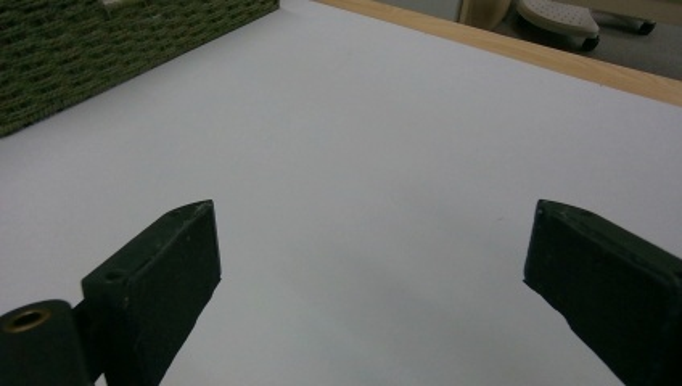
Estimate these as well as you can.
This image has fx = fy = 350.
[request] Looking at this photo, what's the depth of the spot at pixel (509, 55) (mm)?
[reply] About 422 millimeters
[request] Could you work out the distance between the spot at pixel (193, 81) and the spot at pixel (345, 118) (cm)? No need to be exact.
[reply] About 18 centimeters
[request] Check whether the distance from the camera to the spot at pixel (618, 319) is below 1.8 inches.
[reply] No
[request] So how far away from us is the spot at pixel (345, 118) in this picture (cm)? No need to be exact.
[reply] About 33 centimeters
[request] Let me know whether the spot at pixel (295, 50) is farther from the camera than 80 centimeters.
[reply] No
